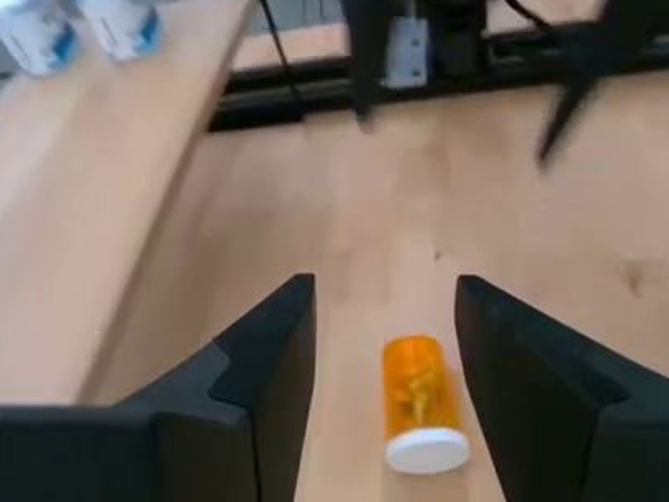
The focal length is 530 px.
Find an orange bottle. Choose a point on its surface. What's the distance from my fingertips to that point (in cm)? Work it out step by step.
Where the fingertips would meet: at (384, 304), depth ≈ 11.0 cm
Orange bottle: at (427, 443), depth ≈ 27.7 cm
Forward = object depth - fingertip depth = 27.7 - 11.0 = 16.7 cm
Right of the fingertips ≈ 3.8 cm
Down from the fingertips ≈ 10.2 cm
Straight-line distance = √(forward² + right² + down²) = √(16.7² + 3.8² + 10.2²) = 19.9 cm
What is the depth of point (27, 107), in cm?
39.7
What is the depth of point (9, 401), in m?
0.22
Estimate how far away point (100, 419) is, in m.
0.04
